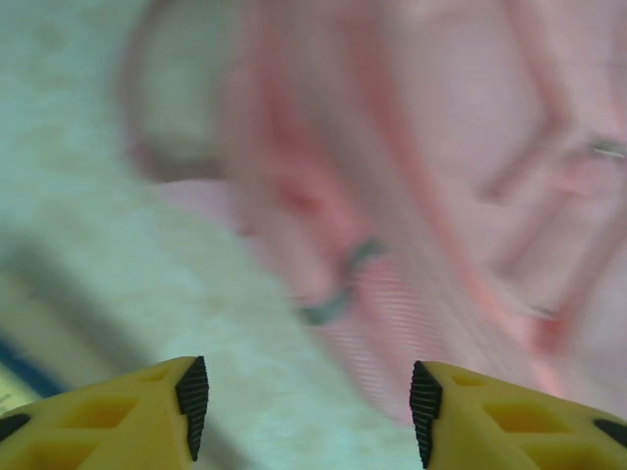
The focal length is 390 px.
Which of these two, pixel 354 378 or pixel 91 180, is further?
pixel 354 378

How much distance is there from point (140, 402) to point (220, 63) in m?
0.179

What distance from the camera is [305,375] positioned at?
0.223m

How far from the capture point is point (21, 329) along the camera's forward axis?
0.580ft

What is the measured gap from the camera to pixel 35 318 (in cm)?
17.9

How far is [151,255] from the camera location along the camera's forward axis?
0.193 meters

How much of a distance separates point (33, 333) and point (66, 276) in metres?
0.030

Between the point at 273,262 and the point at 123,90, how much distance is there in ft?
0.375

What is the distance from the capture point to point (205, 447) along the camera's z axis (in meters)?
0.207

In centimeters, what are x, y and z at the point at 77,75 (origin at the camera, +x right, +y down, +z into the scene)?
(-10.8, -7.6, 17.9)

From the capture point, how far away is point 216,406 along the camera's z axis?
0.208 meters

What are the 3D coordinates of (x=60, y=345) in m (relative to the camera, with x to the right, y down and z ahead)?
(-0.118, 0.051, 0.182)

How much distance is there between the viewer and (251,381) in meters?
0.213

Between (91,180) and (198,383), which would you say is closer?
(198,383)

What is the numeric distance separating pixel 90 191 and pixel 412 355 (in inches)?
7.97

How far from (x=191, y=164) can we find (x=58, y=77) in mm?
70

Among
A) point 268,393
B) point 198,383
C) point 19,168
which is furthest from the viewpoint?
point 268,393

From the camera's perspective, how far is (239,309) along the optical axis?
0.686 ft

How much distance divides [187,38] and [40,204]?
0.107m

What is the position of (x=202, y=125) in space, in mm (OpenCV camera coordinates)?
(-54, -58, 198)

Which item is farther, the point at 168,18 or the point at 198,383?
the point at 168,18

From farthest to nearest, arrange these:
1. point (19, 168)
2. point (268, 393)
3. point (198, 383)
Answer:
point (268, 393) → point (19, 168) → point (198, 383)

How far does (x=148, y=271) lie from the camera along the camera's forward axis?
0.194 m
